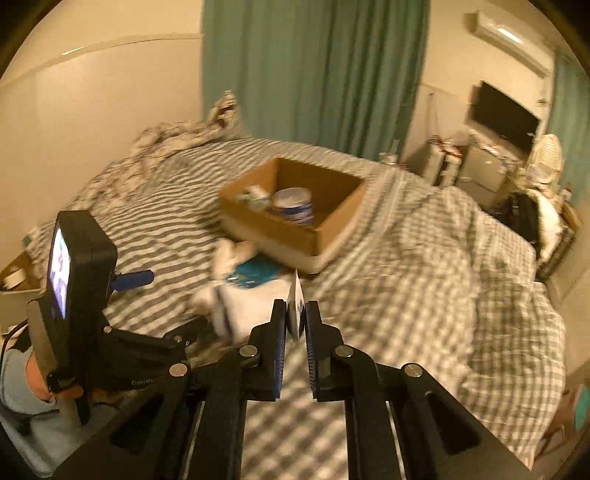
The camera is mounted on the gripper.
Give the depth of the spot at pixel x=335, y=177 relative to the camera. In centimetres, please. Approximately 43.7 centimetres.
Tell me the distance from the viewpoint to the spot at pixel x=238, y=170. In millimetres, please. Approximately 618 millimetres.
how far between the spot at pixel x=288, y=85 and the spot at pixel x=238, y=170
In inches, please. Approximately 48.4 inches.
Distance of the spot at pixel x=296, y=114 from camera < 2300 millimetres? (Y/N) Y.
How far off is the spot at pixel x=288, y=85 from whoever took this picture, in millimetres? Approximately 1360 millimetres.
